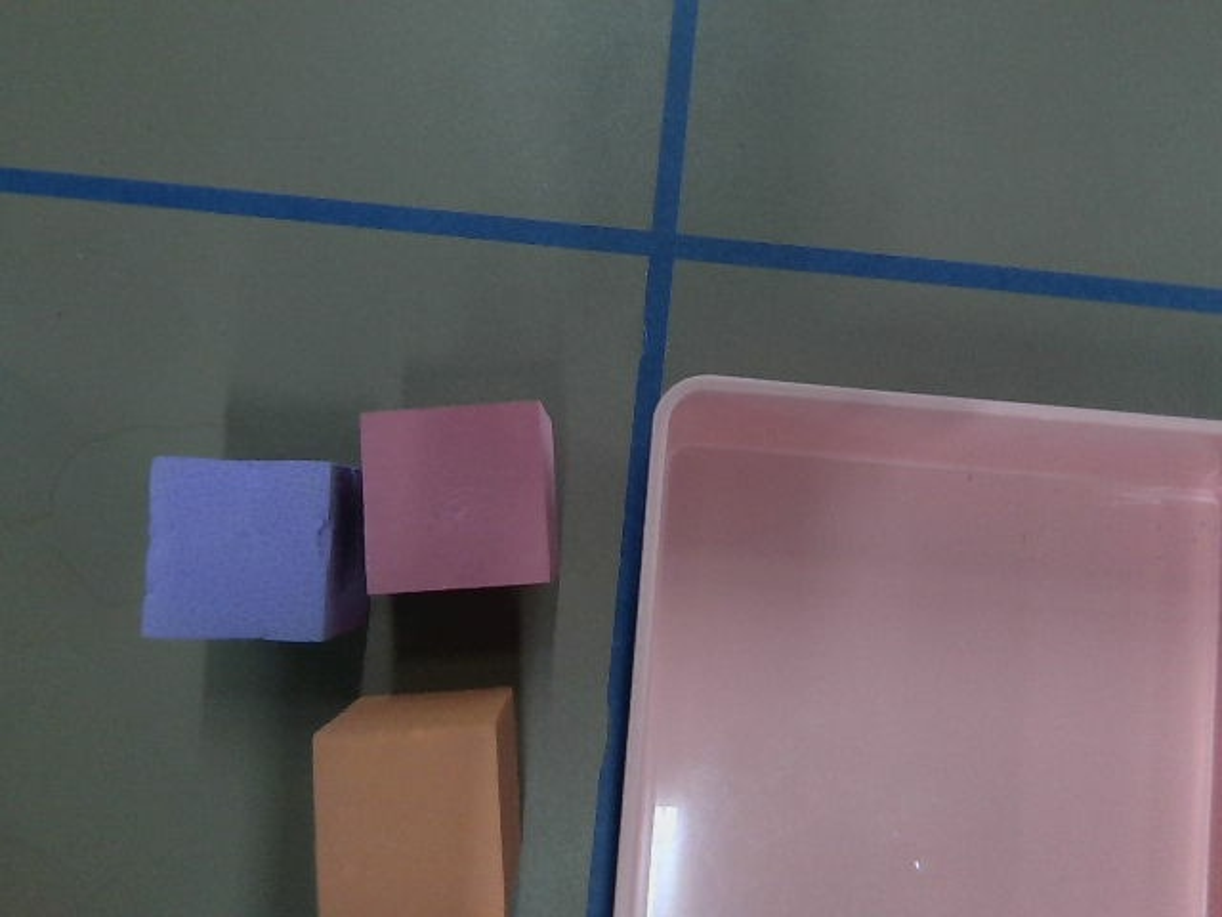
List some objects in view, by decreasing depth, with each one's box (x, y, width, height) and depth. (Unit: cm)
- pink plastic tray: [617, 378, 605, 539]; 34.0 cm
- pink block: [361, 401, 197, 193]; 28.5 cm
- purple block: [143, 457, 226, 185]; 28.3 cm
- orange block: [313, 688, 208, 229]; 27.1 cm

